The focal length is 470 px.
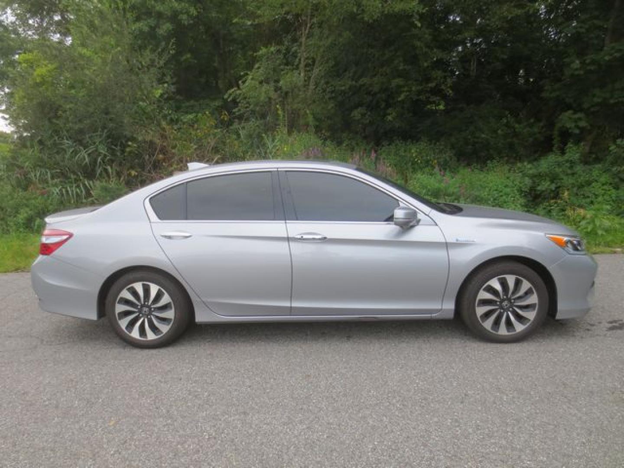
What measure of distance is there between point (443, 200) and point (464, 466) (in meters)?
5.94

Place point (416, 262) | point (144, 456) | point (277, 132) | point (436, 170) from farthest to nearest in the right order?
point (277, 132), point (436, 170), point (416, 262), point (144, 456)

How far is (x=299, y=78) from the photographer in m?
12.6

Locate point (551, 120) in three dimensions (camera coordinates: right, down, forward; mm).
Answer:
(6092, -2894, 11906)

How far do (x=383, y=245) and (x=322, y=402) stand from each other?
1.35m

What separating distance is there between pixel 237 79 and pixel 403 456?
61.7ft

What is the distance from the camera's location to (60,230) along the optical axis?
398cm

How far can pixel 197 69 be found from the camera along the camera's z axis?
1850 centimetres

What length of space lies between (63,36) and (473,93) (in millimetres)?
13742

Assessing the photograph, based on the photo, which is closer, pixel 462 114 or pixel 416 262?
pixel 416 262

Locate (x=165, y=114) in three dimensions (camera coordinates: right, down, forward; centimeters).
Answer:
(-344, -280, 1097)

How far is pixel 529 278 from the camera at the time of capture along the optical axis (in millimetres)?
3830

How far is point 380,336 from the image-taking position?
4117 mm

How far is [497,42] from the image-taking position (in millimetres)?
12195

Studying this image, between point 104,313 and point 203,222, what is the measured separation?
1.18 metres

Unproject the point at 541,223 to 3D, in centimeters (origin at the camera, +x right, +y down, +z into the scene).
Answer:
(200, -9, 408)

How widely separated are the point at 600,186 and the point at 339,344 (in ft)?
23.1

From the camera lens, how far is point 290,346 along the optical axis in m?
3.98

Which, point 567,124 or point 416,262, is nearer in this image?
point 416,262

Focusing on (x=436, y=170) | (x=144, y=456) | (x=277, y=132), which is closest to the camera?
(x=144, y=456)

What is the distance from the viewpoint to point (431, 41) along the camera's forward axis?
10734mm

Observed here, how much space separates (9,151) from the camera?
1000 centimetres
